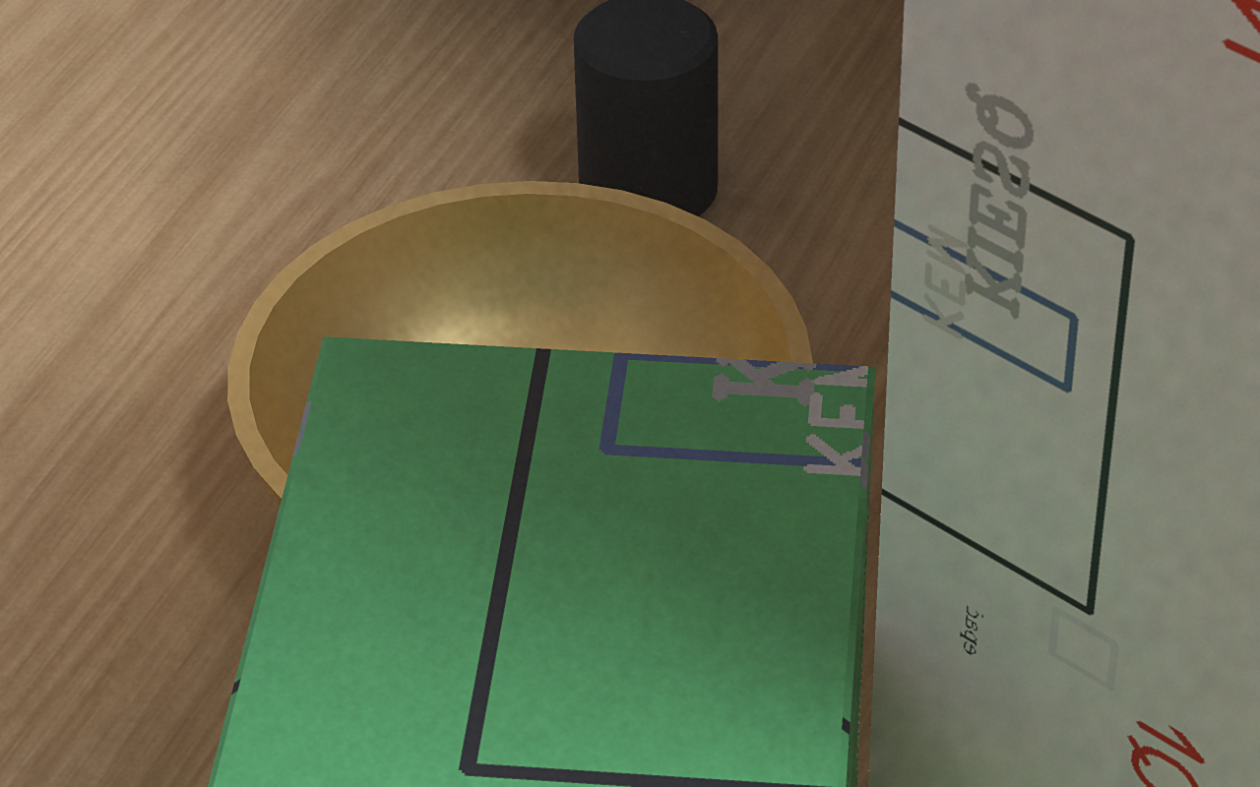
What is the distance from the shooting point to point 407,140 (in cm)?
53.4

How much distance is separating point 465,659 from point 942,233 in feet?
0.243

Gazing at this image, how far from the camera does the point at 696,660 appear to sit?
0.343 m

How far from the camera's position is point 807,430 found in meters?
0.369

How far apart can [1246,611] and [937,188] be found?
48 mm

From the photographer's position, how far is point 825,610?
1.143 feet

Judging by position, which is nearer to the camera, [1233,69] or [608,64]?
[1233,69]

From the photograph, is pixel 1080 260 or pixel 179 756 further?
pixel 179 756

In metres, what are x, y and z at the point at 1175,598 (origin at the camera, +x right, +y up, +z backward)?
(0.051, -0.019, -0.310)

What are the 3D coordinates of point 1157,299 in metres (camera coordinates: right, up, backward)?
(0.046, 0.008, -0.290)

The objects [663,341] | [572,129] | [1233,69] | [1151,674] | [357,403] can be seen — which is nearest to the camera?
[1233,69]

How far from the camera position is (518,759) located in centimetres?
33.4

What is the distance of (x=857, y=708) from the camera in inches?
15.35

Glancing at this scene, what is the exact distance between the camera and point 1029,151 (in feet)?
0.955

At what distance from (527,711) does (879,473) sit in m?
0.146

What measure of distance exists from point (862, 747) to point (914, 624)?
9.9 cm

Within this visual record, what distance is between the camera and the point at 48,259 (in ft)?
1.686
